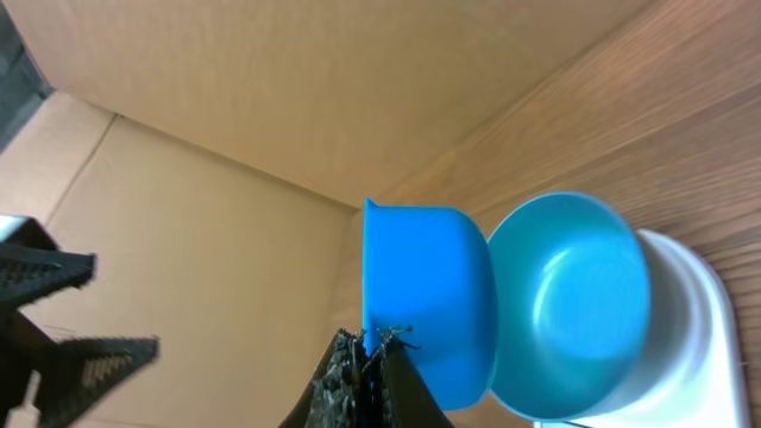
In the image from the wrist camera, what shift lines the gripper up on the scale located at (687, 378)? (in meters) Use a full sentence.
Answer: Aligning the claw with the scale located at (687, 378) in the gripper's frame takes 0.202 m to the right and 0.131 m down.
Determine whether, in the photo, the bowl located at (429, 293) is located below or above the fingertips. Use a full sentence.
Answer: In the photo, the bowl located at (429, 293) is above the fingertips.
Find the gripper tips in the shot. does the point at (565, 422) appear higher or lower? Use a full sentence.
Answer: In the shot, the point at (565, 422) appears lower than the gripper tips.
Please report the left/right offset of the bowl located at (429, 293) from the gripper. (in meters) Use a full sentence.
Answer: The left/right displacement of the bowl located at (429, 293) relative to the tool tip is 0.014 m to the right.
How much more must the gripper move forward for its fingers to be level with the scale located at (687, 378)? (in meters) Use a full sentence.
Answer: The forward offset of the scale located at (687, 378) from the gripper's fingertips along the approach axis is 0.111 m.
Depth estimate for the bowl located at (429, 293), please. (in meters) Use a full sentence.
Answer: The bowl located at (429, 293) appears at a camera distance of 0.101 m.
